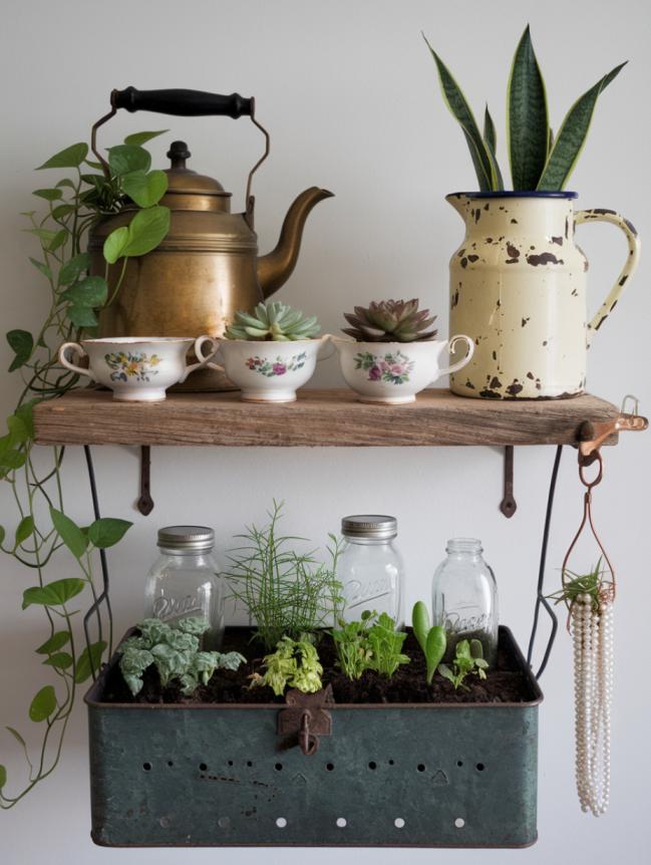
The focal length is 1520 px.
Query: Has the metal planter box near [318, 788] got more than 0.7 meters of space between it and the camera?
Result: Yes
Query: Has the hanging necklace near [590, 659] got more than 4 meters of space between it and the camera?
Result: No
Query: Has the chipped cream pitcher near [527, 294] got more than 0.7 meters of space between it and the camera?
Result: Yes
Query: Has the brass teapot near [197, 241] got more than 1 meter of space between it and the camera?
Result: Yes
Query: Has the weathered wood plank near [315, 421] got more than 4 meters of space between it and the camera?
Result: No
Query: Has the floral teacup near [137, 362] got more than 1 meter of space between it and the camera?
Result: Yes
